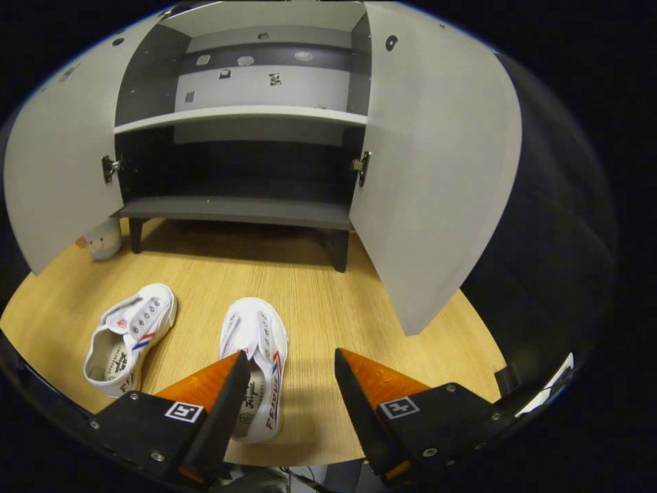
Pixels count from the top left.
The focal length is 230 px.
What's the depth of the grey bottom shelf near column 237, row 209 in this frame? Roughly 0.372 m from the viewpoint.
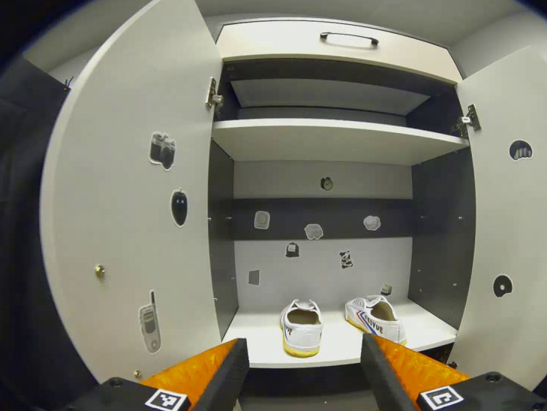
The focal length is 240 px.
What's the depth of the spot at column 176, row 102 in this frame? Roughly 0.247 m from the viewpoint.
